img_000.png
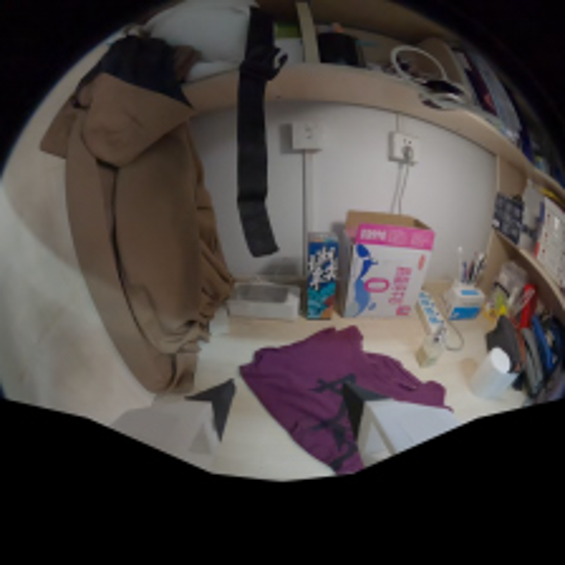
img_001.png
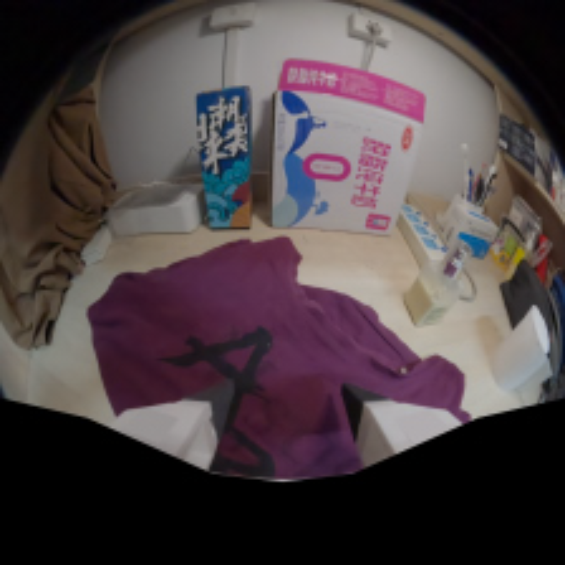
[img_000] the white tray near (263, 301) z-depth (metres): 0.61
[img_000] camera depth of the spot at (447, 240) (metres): 0.62
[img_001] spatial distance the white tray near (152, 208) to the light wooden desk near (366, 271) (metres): 0.36
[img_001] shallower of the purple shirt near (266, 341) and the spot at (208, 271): purple shirt near (266, 341)
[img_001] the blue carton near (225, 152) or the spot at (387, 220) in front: blue carton near (225, 152)
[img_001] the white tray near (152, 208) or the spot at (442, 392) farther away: white tray near (152, 208)
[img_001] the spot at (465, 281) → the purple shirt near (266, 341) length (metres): 0.37
